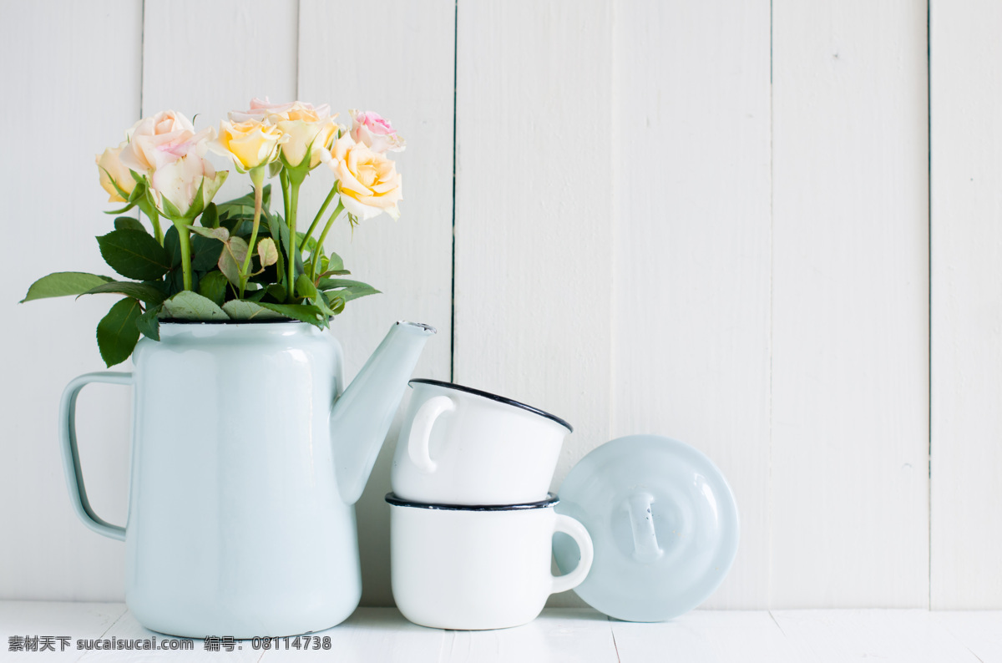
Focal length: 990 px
Question: wondering how long the teapot spout near <372, 406> is
Roughly is fine.
Answer: Tip to tip, the teapot spout near <372, 406> measures about 10 cm.

Question: width of the light blue enamel teapot near <246, 475>? Roughly is fine.
Answer: To fit around the light blue enamel teapot near <246, 475>, the fingers should spread 17 cm.

Question: What width must the gripper clear to close on the blue enamel lid near <650, 527>? Roughly is fine.
Answer: For the blue enamel lid near <650, 527>, the width is 10 cm.

Question: How long is the white mug with black rim near <478, 561> physically? Roughly is fine.
Answer: The longest side of the white mug with black rim near <478, 561> is approximately 10 cm.

Question: The bouquet of roses near <232, 230> length? Roughly is fine.
Answer: Measured end to end, the bouquet of roses near <232, 230> is approximately 20 cm.

Question: From this vantage point, how far off is the bouquet of roses near <232, 230>? Roughly is fine.
Answer: Along the camera's viewing axis, the bouquet of roses near <232, 230> is 52 cm out.

